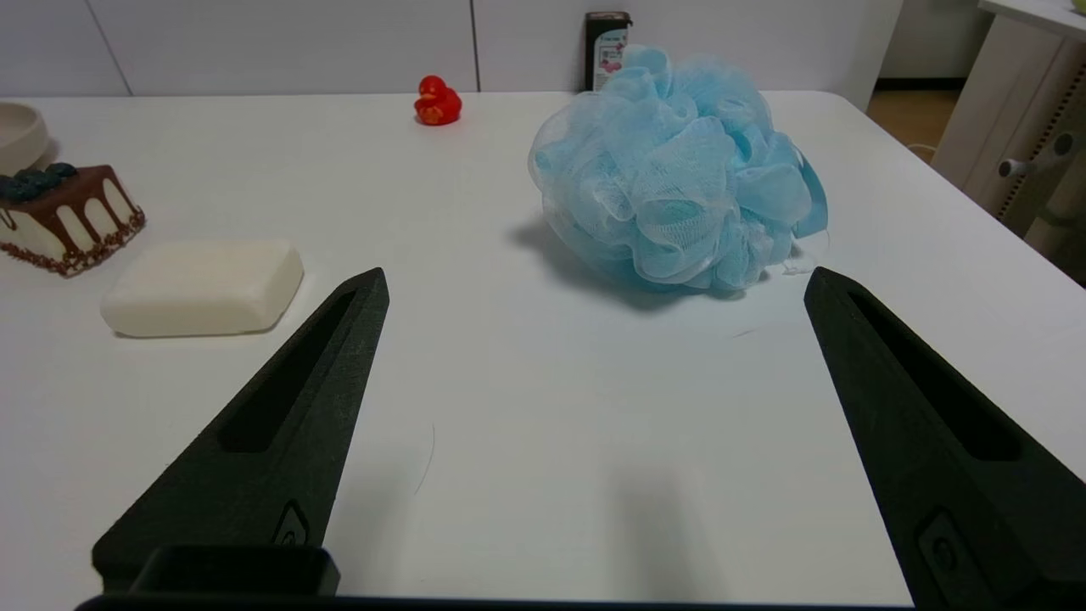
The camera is nineteen centimetres above the work surface.
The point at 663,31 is six centimetres above the work surface.
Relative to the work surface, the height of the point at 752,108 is ten centimetres.
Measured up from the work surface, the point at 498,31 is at six centimetres.
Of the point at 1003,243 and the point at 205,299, the point at 205,299 is higher.
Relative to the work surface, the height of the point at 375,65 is three centimetres.
